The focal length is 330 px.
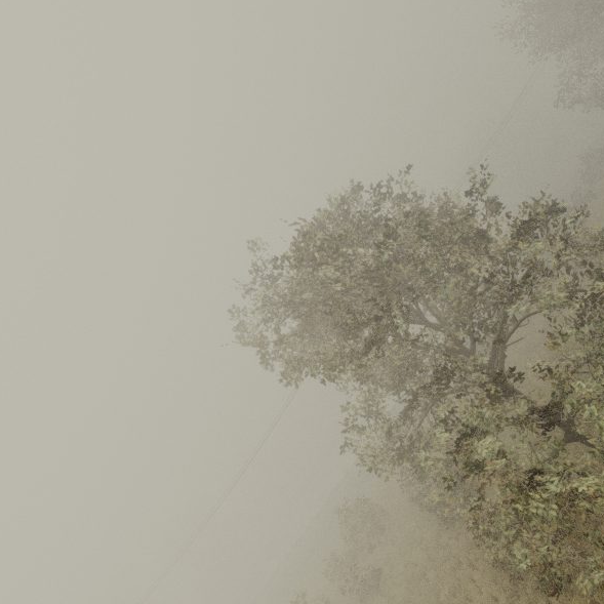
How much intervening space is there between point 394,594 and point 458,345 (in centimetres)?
1481

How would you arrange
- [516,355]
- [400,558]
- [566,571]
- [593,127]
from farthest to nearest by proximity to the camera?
[593,127] → [516,355] → [400,558] → [566,571]

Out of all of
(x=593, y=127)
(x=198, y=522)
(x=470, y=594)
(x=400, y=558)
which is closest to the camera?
(x=470, y=594)

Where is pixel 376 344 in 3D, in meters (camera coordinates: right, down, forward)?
(2.20, 1.22, 9.55)

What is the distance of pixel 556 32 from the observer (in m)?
19.3

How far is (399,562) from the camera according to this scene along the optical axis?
1885cm

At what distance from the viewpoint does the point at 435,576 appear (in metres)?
15.6

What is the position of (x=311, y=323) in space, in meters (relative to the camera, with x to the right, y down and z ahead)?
(0.33, 0.73, 11.16)

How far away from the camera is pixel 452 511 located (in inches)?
619

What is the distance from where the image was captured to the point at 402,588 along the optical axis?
54.6ft

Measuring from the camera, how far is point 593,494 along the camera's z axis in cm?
761

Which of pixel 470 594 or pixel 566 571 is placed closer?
pixel 566 571

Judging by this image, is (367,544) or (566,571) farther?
(367,544)

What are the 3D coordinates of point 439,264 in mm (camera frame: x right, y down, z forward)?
(4646, -1279, 10982)

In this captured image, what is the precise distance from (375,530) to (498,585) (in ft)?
44.8

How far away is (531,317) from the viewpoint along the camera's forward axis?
2449cm

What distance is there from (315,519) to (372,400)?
35.0 meters

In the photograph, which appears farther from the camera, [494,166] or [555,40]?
[494,166]
